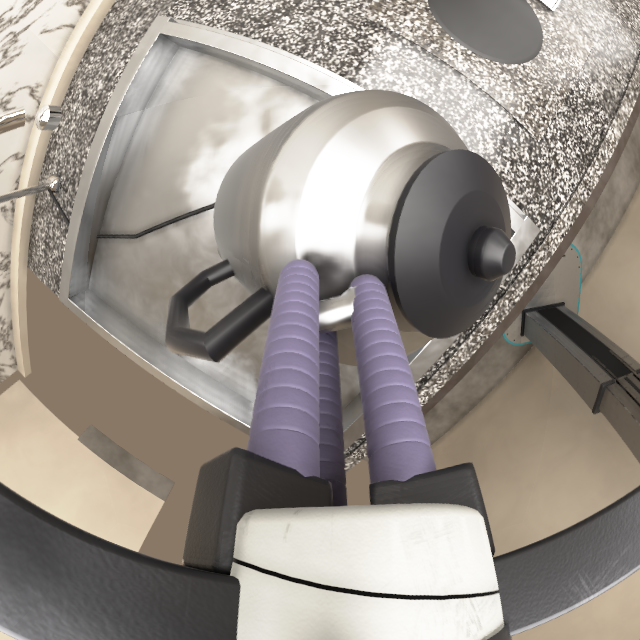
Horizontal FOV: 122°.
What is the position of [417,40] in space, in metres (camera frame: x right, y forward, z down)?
(0.178, 0.357, -0.511)

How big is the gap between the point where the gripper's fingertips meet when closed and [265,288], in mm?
34

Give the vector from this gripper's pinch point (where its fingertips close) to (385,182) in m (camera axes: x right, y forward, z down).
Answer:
(0.025, -0.019, -0.048)

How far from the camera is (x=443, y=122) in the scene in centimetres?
14.6

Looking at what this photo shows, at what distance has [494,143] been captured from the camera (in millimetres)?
425

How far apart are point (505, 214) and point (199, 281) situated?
0.219m

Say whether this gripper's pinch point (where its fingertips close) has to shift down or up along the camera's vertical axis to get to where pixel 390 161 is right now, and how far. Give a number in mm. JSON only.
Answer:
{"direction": "up", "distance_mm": 61}

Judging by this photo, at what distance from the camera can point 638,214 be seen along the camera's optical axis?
95.9cm

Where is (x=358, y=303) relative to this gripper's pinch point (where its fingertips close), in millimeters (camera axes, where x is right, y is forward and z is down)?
(11, -25, 7)

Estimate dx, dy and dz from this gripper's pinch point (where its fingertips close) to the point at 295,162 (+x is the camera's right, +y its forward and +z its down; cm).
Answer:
(-1.5, -1.5, -6.0)

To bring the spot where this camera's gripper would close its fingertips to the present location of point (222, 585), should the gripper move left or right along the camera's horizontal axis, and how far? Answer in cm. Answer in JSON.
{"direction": "left", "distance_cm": 1.7}

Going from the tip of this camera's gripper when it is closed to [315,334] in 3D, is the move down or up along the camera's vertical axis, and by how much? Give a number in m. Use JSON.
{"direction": "down", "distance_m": 0.018}

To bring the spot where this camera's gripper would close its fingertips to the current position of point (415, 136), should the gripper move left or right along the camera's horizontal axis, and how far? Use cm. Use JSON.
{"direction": "right", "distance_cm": 4.5}

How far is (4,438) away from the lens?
27.38 inches

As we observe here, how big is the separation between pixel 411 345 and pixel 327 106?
0.495 feet

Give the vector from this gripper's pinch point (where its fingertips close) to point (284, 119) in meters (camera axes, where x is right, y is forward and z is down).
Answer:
(-0.067, 0.308, -0.344)

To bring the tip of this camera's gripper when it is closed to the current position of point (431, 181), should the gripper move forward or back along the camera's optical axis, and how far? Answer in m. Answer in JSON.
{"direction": "back", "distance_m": 0.030}

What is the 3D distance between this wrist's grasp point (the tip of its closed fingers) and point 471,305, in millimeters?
76

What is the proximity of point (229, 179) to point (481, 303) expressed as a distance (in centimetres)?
20.2

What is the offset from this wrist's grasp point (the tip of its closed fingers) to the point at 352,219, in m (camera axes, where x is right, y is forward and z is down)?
(0.011, -0.012, -0.032)
